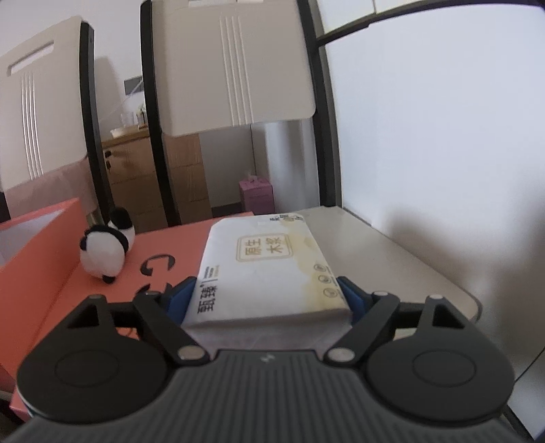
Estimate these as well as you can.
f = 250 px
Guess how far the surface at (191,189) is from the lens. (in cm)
approx. 93.7cm

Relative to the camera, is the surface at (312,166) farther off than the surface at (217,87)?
yes

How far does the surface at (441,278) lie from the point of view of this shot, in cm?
approx. 25.5cm

